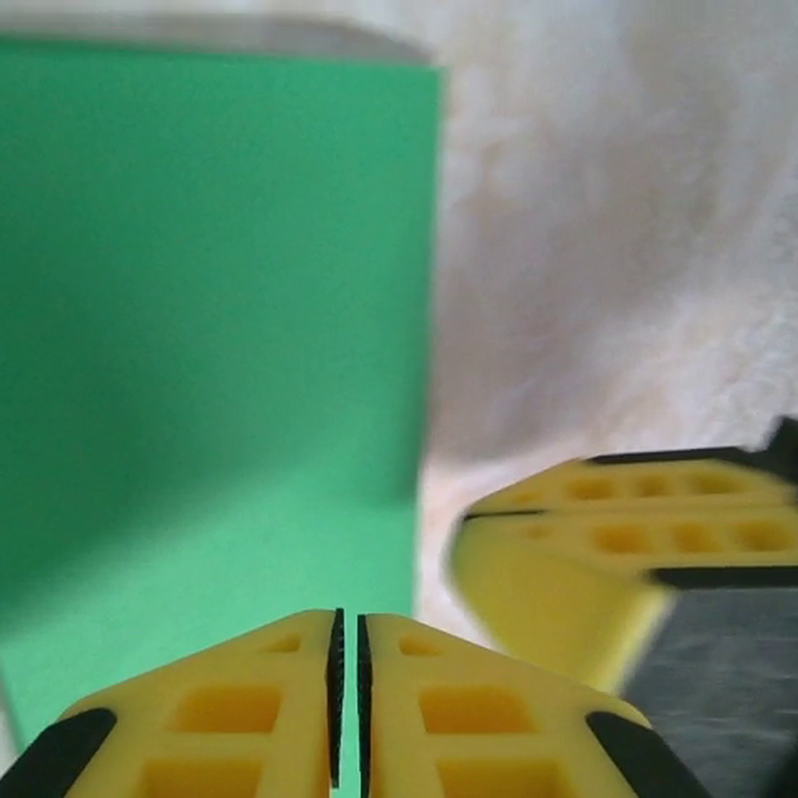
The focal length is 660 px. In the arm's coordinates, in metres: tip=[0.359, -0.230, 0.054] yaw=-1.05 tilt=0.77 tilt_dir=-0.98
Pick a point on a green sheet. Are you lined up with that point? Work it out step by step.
Green sheet: pixel (148, 256)
Where the gripper would land if lowered vertically: (199, 526)
Error right in the picture ~ -0.003 m
Error up in the picture ~ 0.050 m
Picture right, in the arm's axes = (cos(yaw), sin(yaw)) = (cos(-1.05), sin(-1.05)) = (0.498, -0.867)
Picture up, in the arm's axes = (-sin(yaw), cos(yaw)) = (0.867, 0.498)
Move = error right * picture right + error up * picture up = -0.003 * (0.498, -0.867) + 0.050 * (0.867, 0.498) = (0.042, 0.028) m
Target = tip + move = (0.359, -0.230) + (0.042, 0.028) = (0.401, -0.202) m
Distance to move = sqrt(0.042**2 + 0.028**2) = 0.050 m
Lined up (within 0.02 m)? 0.050 >= 0.02, so no
